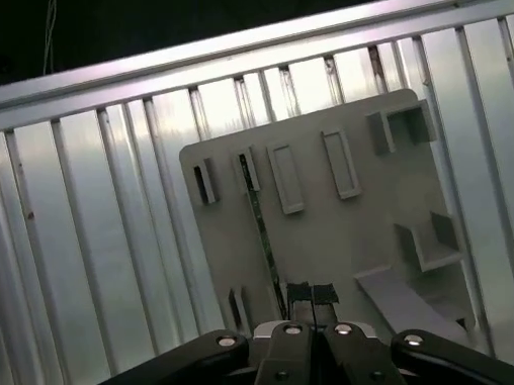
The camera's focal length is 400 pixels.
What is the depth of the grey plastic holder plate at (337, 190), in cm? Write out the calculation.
True size ~ 20.5 cm
Edges: (208, 262), (443, 200)
Size in pixels = sqrt((443 - 208)**2 + (262 - 200)**2) = 243 px
Distance = focal length * true size / size in pixels = 400 * 20.5 / 243 = 33.7 cm
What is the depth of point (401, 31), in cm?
34.9
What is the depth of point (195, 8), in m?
1.162
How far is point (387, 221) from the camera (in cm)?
33.8
